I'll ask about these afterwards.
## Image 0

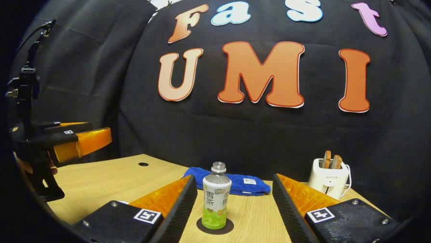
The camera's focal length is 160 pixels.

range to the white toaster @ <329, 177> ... 31cm.
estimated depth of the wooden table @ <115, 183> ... 43cm.
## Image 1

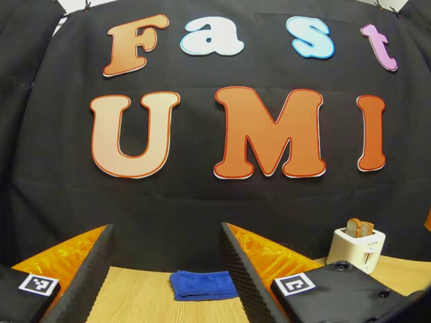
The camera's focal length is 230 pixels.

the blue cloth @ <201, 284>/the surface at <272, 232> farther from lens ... The surface at <272, 232>.
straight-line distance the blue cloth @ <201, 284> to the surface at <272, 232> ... 29cm.
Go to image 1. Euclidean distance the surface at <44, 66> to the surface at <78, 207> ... 68cm.
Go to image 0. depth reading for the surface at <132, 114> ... 88cm.
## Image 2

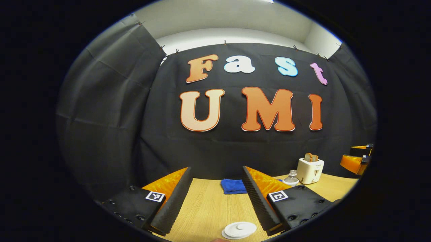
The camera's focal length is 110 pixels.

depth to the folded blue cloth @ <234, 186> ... 51cm.
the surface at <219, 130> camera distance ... 67cm.
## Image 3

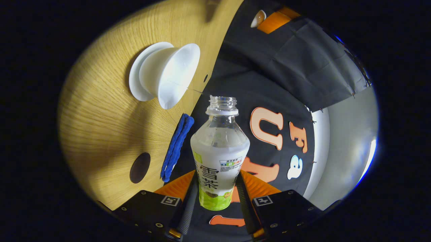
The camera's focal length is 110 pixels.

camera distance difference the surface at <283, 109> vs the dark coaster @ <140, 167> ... 59cm.
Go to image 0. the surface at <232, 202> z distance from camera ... 43cm.
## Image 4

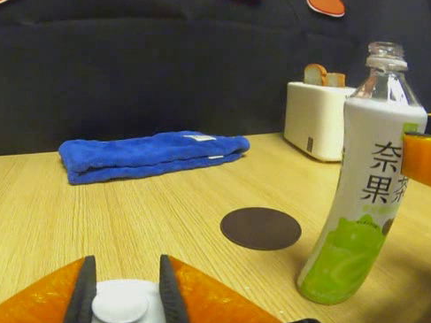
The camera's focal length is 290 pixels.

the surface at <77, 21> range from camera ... 47cm.
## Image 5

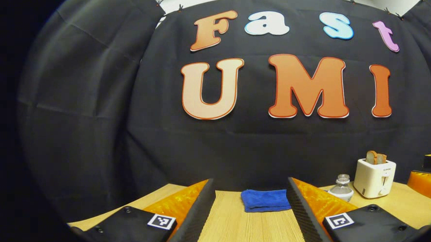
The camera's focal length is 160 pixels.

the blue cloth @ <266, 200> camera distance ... 50cm.
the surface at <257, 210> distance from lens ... 48cm.
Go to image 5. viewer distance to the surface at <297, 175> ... 60cm.
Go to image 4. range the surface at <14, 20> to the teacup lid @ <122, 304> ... 62cm.
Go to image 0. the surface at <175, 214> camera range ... 8cm.
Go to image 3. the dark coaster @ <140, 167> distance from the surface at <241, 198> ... 23cm.
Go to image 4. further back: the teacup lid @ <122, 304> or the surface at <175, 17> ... The surface at <175, 17>.
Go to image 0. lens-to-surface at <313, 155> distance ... 48cm.
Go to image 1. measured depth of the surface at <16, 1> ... 38cm.
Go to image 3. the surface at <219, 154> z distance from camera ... 8cm.
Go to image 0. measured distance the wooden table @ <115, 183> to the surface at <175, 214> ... 52cm.
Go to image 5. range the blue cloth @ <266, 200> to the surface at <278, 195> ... 8cm.
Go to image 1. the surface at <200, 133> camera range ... 67cm.
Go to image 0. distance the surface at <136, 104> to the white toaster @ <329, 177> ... 101cm.
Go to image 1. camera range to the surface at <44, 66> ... 64cm.
